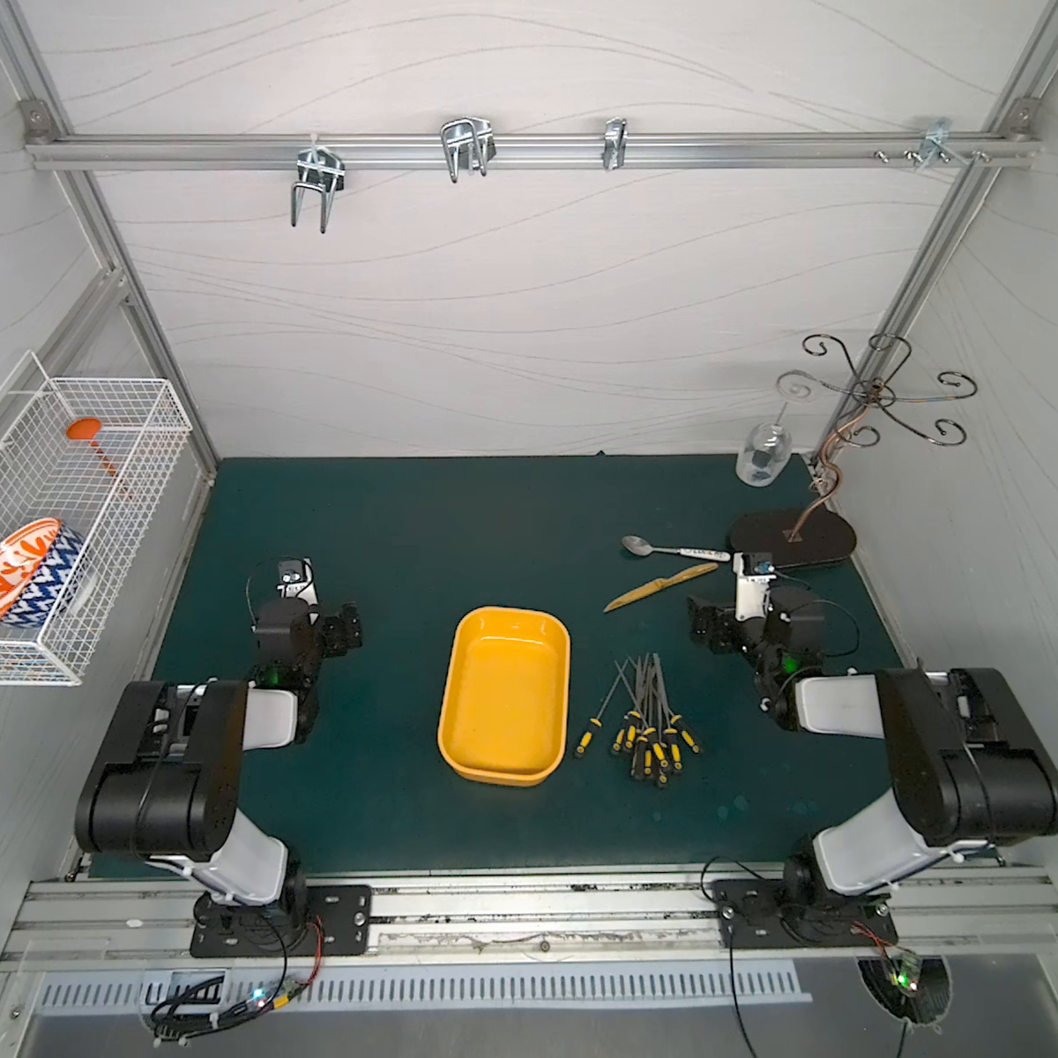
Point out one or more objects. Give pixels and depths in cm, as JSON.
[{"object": "spoon with white cartoon handle", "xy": [629, 543], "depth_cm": 109.5}]
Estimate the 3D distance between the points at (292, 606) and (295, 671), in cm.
7.7
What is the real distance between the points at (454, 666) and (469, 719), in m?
0.09
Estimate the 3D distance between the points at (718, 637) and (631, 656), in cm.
13.9
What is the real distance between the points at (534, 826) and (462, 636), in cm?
26.5
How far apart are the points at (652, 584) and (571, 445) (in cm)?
33.6
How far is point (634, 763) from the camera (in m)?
0.85
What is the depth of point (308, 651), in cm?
78.5
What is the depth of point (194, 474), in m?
1.23
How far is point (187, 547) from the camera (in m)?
1.17
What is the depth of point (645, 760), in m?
0.86
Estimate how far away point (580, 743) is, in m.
0.88
